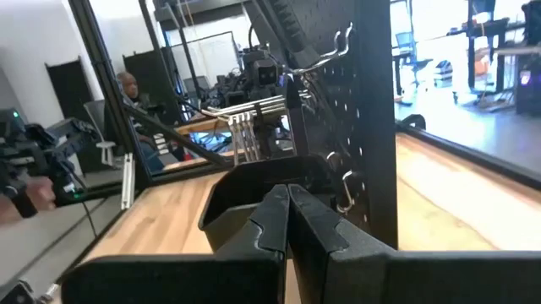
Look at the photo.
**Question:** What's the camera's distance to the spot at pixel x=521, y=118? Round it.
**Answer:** about 110 in

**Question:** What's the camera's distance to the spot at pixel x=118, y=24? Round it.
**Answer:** about 146 in

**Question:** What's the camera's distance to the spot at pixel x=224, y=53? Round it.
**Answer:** about 175 in

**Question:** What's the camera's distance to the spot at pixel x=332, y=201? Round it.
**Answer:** about 9 in

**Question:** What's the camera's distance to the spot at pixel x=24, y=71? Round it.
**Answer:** about 149 in

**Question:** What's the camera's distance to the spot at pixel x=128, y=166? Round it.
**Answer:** about 28 in

